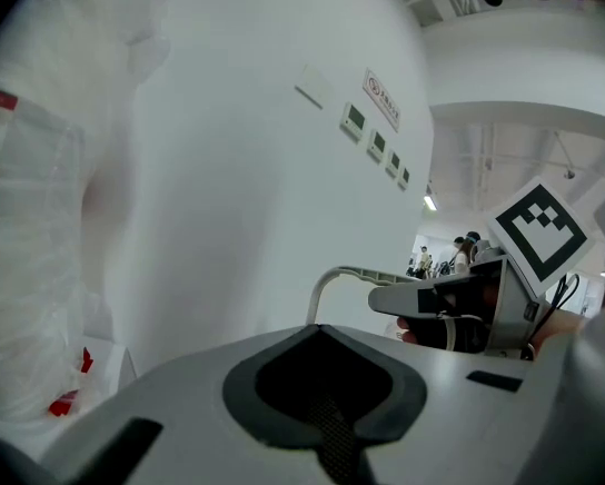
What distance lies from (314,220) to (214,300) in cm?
28.6

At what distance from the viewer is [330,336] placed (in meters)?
0.088

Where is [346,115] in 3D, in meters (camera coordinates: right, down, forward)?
(0.118, -0.360, 0.396)

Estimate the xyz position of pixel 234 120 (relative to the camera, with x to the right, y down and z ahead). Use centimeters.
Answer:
(-12.6, -21.9, 25.6)

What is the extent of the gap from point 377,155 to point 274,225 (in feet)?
1.466

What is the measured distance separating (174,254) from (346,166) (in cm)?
45.3

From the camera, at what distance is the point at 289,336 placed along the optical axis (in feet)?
0.296

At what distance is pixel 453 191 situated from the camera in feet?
10.603

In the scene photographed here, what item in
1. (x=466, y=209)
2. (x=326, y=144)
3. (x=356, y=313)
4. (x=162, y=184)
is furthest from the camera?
(x=466, y=209)

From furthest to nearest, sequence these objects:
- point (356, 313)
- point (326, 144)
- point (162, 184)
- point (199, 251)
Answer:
point (356, 313), point (326, 144), point (199, 251), point (162, 184)

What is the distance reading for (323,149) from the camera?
0.381 metres

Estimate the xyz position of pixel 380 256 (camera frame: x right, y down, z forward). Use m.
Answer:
(0.332, 0.059, 0.666)

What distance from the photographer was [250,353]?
7.2 centimetres

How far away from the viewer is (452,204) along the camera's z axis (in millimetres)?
3647

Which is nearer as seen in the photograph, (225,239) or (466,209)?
(225,239)

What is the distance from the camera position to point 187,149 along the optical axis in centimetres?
22.7

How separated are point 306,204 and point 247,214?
141mm

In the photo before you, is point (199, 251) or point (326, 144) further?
point (326, 144)

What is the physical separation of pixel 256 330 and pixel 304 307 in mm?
146

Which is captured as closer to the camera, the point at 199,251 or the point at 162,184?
the point at 162,184

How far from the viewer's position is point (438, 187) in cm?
337.3

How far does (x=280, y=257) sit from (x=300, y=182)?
0.175m

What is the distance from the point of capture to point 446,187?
3.224 meters
